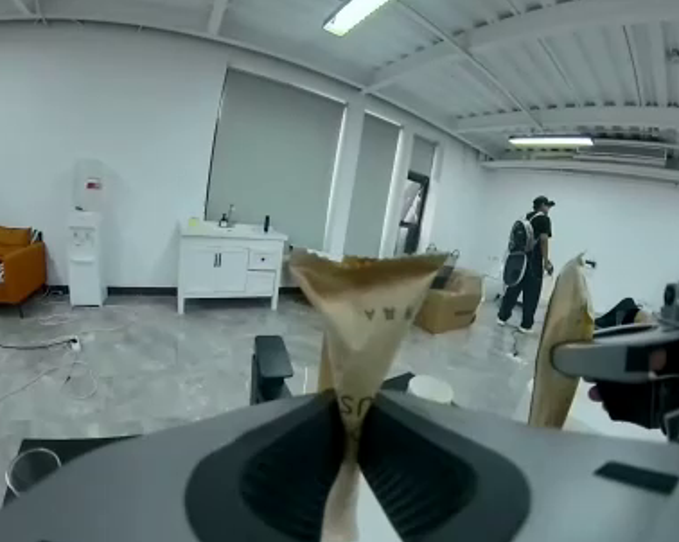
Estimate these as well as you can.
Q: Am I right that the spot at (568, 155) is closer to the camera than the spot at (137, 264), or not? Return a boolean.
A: false
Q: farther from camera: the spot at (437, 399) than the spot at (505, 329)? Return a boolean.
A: false
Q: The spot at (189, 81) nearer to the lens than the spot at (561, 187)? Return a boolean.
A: true
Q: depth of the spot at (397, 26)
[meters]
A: 1.89 m
